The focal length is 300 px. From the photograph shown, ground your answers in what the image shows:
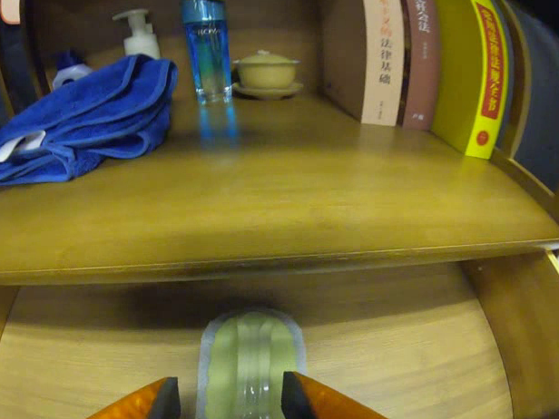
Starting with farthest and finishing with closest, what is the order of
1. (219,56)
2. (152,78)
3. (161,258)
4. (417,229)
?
(219,56) > (152,78) > (417,229) > (161,258)

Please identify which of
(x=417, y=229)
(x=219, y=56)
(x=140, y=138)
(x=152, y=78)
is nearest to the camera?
(x=417, y=229)

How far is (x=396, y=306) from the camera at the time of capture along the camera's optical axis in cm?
24.9

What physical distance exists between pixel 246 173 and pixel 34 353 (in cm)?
26.8

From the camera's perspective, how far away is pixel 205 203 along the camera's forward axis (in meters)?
0.162

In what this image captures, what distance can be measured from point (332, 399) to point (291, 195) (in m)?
0.123

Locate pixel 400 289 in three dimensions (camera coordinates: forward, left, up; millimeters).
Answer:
(266, -122, -83)

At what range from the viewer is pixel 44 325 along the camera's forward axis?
0.201 meters

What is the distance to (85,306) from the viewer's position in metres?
0.226

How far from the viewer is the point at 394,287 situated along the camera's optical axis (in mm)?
268

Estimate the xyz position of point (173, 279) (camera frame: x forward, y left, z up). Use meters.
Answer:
(0.127, 0.049, -0.037)

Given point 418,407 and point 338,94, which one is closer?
point 418,407

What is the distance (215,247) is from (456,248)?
0.422 ft

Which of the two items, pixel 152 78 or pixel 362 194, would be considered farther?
pixel 152 78

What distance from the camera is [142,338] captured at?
0.207 m

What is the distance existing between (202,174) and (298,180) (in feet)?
0.201

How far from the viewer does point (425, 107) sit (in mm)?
285

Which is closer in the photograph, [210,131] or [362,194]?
[362,194]

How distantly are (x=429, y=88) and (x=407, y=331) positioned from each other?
0.283m

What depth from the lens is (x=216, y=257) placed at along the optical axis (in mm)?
129

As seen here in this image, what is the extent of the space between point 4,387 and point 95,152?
0.268 m

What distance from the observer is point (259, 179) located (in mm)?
186

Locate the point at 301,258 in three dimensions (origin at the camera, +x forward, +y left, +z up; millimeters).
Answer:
(131, -10, -24)
